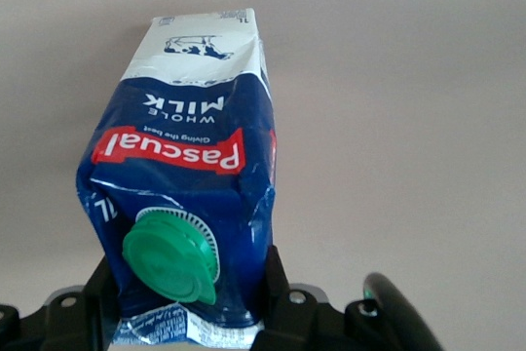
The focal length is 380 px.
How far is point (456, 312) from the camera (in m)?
0.541
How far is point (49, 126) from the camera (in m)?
0.407
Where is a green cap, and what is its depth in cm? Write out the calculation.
Position in the image: (171, 257)
Edge pixels: (133, 228), (214, 289)
Apparent size = sqrt((214 - 133)^2 + (289 - 228)^2) = 101 px
Actual size ≈ 3.2 cm
Depth = focal length * actual size / apparent size = 380 * 3.2 / 101 = 12.0 cm
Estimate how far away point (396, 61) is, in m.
0.392
